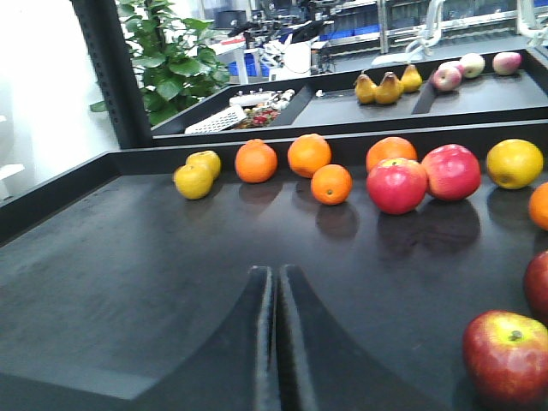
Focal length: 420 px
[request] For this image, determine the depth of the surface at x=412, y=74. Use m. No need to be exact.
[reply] 1.47 m.
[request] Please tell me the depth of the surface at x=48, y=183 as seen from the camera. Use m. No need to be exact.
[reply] 1.00 m.
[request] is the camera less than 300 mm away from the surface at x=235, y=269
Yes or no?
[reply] No.
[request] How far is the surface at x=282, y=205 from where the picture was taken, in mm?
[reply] 835 mm.
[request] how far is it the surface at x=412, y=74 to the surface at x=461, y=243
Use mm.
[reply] 1015 mm.
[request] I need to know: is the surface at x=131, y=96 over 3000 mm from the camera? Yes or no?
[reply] No.
